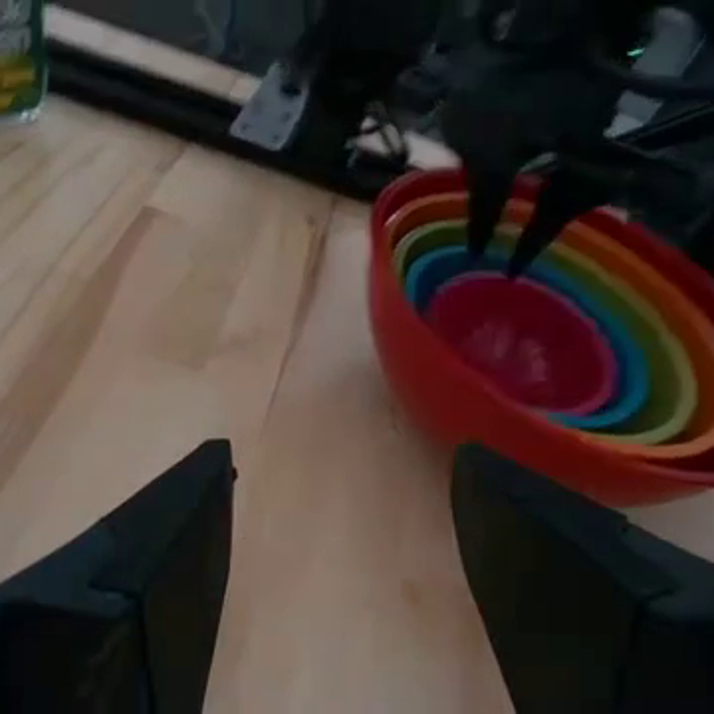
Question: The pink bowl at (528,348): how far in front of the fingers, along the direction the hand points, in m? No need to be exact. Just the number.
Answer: 0.31

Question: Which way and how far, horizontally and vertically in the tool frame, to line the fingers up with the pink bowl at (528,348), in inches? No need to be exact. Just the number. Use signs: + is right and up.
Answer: +6, -3

